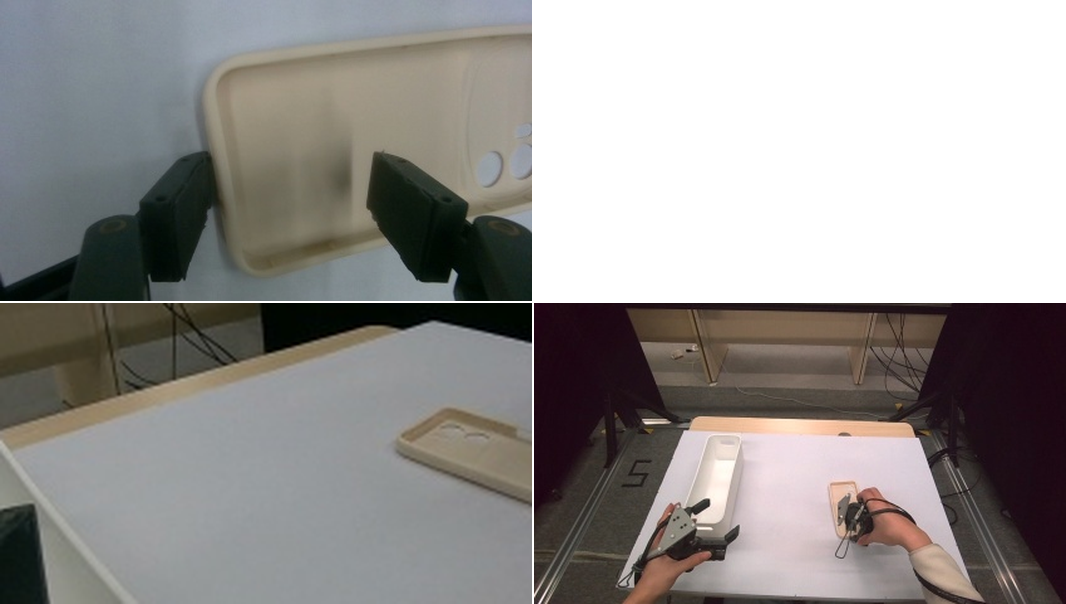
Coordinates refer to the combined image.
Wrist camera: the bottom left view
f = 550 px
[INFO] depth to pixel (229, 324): 1.84 m
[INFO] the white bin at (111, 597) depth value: 0.15 m
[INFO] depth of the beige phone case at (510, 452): 0.40 m
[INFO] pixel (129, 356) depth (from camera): 1.67 m
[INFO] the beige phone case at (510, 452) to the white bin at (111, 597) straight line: 0.34 m
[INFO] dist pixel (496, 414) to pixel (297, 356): 0.26 m
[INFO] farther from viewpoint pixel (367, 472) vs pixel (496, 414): pixel (496, 414)
